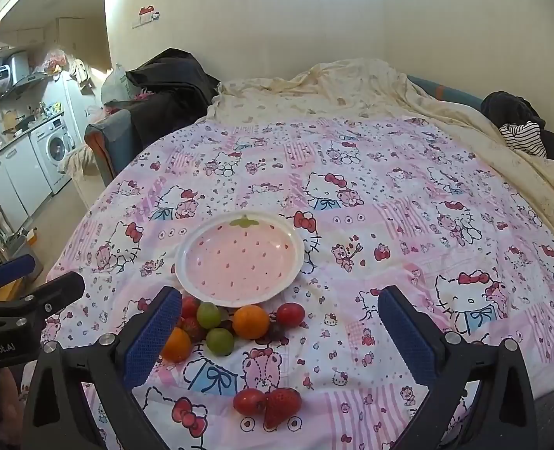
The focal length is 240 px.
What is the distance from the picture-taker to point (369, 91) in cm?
118.4

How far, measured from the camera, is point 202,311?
26.3 centimetres

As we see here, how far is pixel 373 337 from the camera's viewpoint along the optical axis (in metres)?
0.24

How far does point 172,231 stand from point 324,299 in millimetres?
292

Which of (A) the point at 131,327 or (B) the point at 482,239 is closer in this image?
(A) the point at 131,327

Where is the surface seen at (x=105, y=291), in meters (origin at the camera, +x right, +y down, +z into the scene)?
(-0.271, 0.105, 0.296)

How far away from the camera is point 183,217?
432mm

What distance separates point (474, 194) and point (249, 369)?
0.59 metres

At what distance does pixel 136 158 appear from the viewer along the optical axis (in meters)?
0.55

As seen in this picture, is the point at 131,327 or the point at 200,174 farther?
the point at 200,174

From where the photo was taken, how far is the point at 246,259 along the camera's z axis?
0.38 metres

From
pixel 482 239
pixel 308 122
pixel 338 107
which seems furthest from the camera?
pixel 338 107

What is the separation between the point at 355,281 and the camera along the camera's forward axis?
0.32 metres

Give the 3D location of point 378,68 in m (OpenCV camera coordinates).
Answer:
(0.642, -0.989, 1.185)

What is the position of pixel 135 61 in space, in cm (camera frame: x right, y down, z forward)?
(-102.6, -116.7, 119.1)

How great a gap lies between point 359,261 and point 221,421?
0.29m

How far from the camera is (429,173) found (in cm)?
51.3

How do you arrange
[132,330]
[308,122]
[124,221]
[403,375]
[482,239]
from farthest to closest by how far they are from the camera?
[308,122]
[124,221]
[482,239]
[403,375]
[132,330]

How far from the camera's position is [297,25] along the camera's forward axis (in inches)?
47.32

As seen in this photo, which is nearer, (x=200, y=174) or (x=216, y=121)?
(x=200, y=174)

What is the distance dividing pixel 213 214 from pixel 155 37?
161.7cm

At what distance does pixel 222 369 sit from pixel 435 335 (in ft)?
0.74

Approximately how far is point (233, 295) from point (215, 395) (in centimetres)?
14.9
